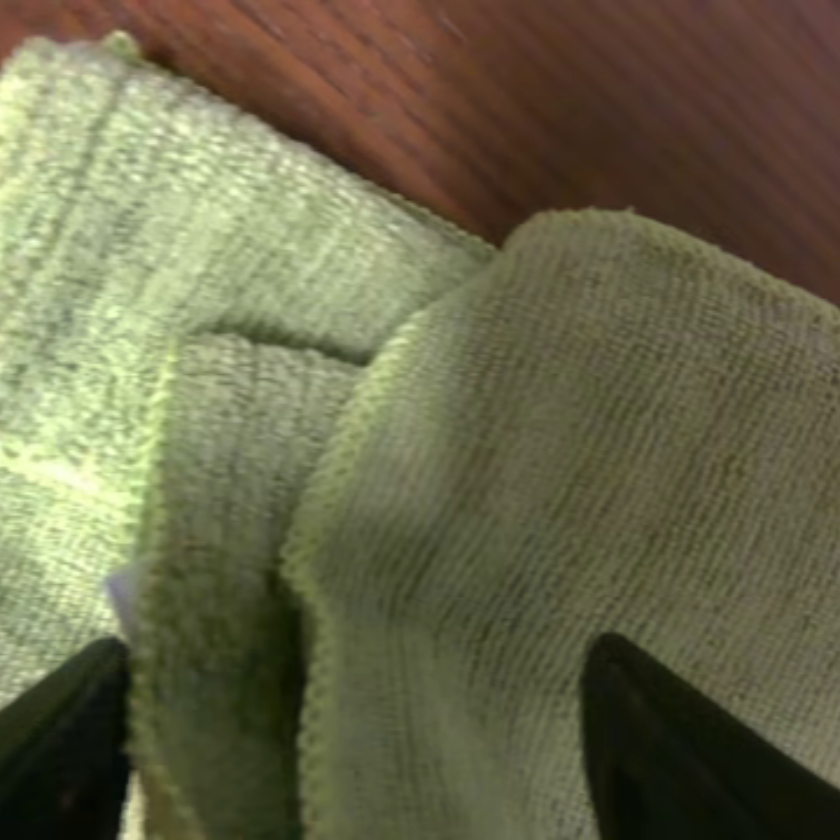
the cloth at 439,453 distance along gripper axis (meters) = 0.030
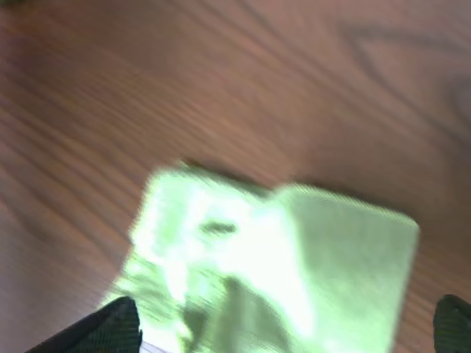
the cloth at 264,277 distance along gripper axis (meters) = 0.099
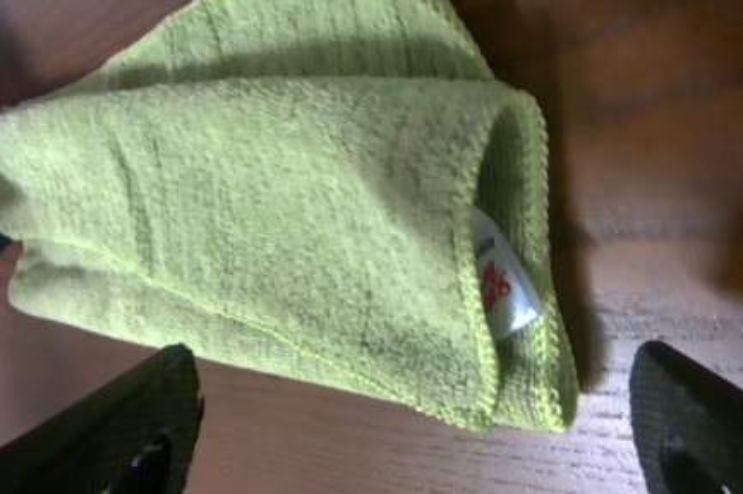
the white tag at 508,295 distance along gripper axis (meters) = 0.029
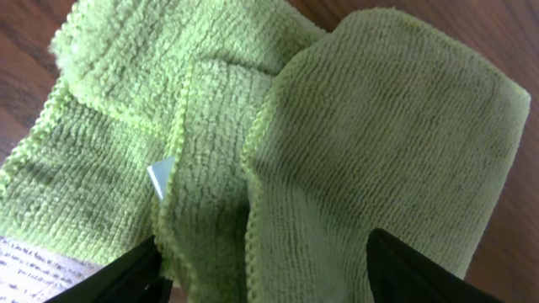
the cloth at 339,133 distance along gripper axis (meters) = 0.025
